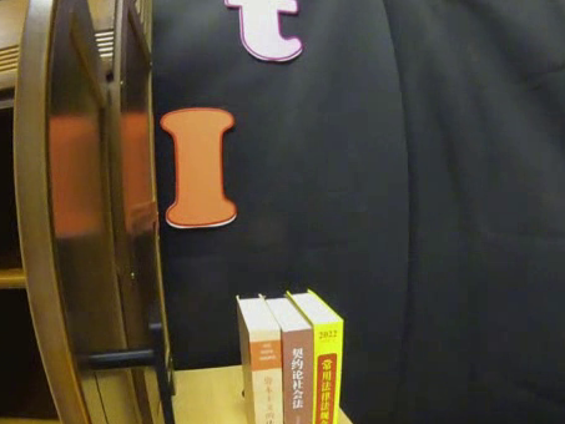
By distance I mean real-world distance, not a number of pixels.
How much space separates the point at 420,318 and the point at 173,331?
0.627 meters

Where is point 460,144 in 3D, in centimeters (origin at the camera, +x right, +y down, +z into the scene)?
(42.5, -18.9, 86.8)

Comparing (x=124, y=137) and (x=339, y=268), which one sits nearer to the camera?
(x=124, y=137)

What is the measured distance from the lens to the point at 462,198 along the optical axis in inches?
34.21

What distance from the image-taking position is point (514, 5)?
671mm

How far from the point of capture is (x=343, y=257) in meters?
0.960

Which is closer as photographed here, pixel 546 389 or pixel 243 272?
pixel 546 389

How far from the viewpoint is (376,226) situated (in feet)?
3.206

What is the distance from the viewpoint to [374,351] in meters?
0.977

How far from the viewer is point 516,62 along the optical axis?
70.1 centimetres

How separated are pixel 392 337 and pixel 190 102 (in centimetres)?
84.1

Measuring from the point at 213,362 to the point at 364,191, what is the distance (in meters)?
0.602

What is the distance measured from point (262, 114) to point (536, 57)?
65.5 cm

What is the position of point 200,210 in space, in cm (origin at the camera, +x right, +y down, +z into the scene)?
(-18.4, -0.6, 87.9)

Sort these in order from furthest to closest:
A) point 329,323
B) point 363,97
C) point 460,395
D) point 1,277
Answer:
point 363,97, point 460,395, point 329,323, point 1,277

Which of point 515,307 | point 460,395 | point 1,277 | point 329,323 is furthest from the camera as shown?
point 460,395

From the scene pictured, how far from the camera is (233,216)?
899 mm

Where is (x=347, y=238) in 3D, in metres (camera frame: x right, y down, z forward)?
(0.160, 0.072, 0.962)

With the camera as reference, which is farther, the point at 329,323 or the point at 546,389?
the point at 546,389

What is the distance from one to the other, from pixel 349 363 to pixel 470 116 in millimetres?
760

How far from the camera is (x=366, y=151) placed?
3.202ft

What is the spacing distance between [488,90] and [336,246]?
0.565 meters

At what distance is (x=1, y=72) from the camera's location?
0.322 meters
